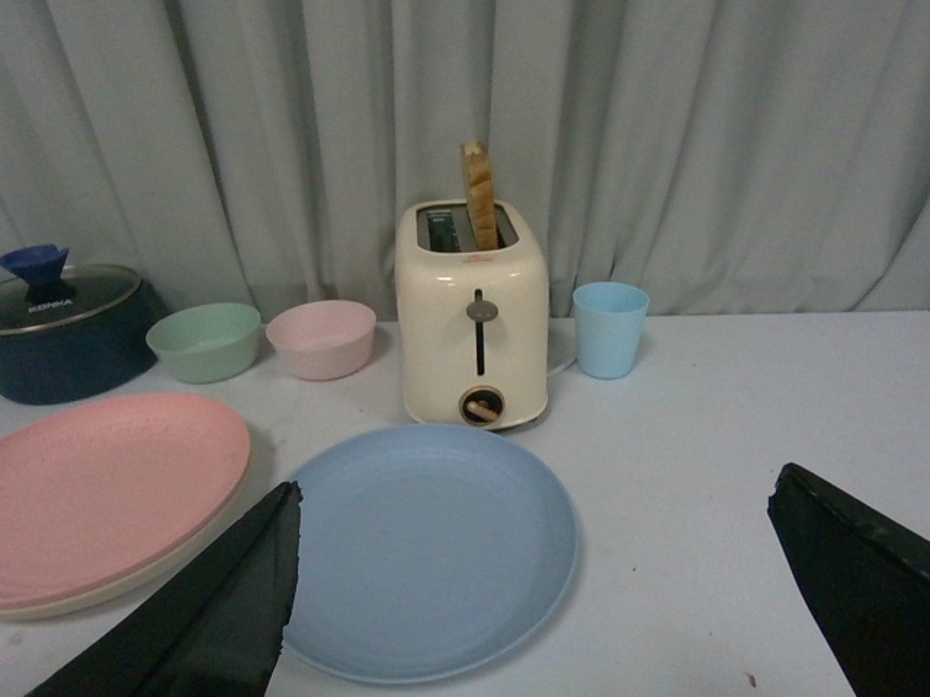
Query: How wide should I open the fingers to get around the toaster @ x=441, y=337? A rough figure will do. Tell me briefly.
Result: About 5 inches.
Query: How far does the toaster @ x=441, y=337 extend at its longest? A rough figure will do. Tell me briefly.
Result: About 7 inches, I think.
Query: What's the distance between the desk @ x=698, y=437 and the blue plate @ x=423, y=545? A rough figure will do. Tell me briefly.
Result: I'd say 11 inches.
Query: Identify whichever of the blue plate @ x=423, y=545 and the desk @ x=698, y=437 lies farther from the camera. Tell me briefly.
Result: The desk is farther.
